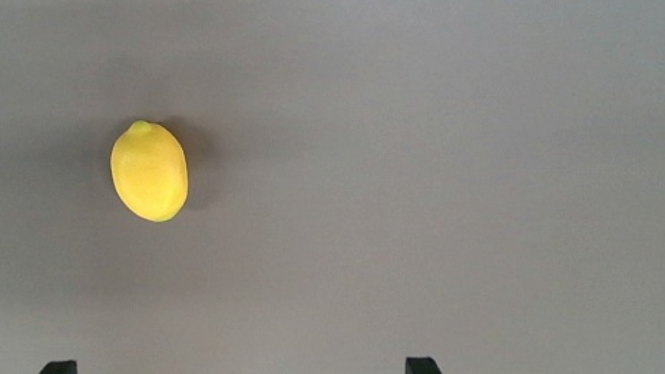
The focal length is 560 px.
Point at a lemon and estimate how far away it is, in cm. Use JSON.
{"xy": [149, 172], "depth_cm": 46.3}
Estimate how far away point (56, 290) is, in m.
0.561
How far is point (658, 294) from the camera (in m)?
0.574
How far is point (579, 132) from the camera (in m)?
0.511
